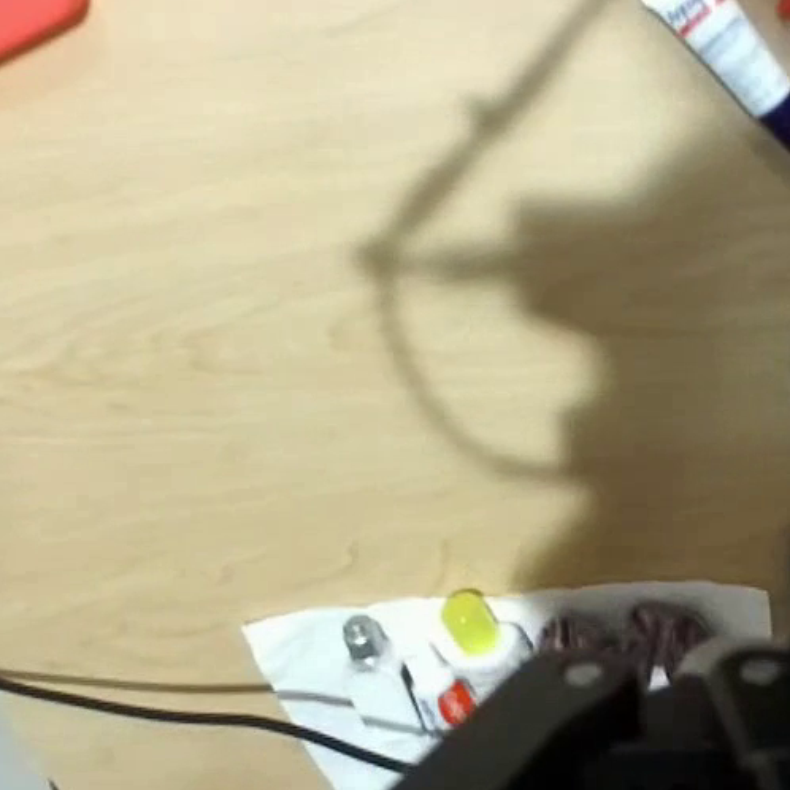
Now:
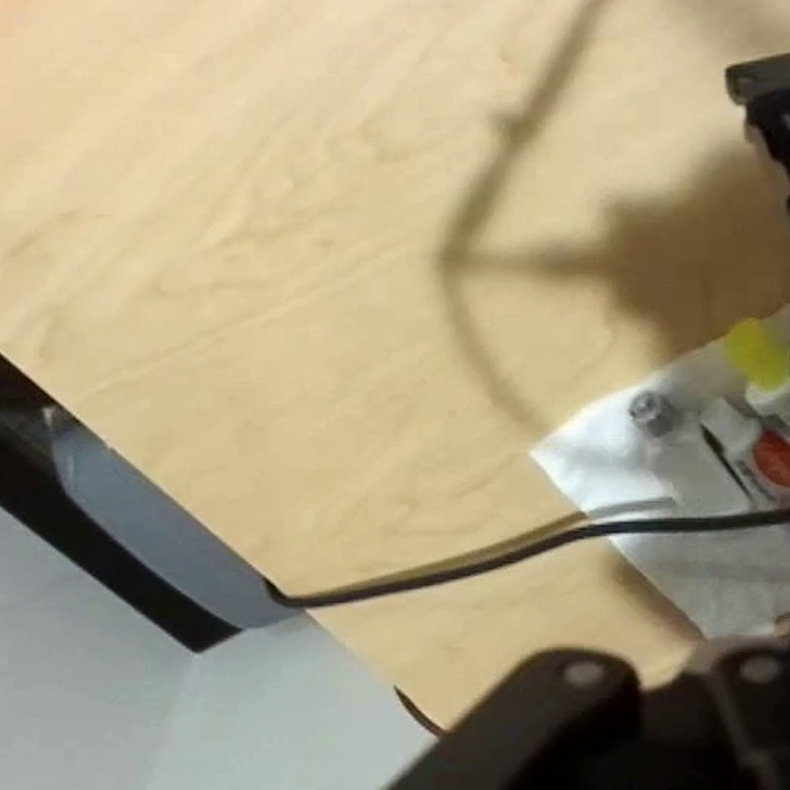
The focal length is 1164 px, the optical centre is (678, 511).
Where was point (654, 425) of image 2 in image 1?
[360, 649]
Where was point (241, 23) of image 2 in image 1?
[109, 224]
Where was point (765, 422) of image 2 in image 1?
[458, 677]
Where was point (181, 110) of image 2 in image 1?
[27, 264]
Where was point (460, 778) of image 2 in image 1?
on the gripper
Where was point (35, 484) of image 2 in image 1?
out of view
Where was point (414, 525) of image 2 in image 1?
[114, 647]
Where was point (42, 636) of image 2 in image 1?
out of view
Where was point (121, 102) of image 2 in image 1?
out of view
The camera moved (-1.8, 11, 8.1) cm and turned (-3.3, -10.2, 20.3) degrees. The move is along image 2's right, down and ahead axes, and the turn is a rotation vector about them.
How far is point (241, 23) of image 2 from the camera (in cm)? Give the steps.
In image 1: (109, 224)
Lens distortion: small
Without the rotation = (109, 224) rotated by (3.3, 10.2, -20.3) degrees = (270, 345)
Parallax in y = 345 - 23 = 322 px
Pixels from centre = 345 - 511 = -166 px
Depth = (focal length * move down - pixels from centre * move ahead) / parallax = (1164 * 11 - (-166) * 8.1) / 322 = (12804 - (-1344.6)) / 322 = 14148.6 / 322 = 43.9 cm
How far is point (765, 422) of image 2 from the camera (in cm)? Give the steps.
In image 1: (458, 677)
Lens distortion: small
Without the rotation = (458, 677) rotated by (3.3, 10.2, -20.3) degrees = (722, 637)
Parallax in y = 637 - 422 = 215 px
Pixels from centre = 637 - 511 = 126 px
Depth = (focal length * move down - pixels from centre * move ahead) / parallax = (1164 * 11 - 126 * 8.1) / 215 = (12804 - 1020.6) / 215 = 11783.4 / 215 = 54.8 cm
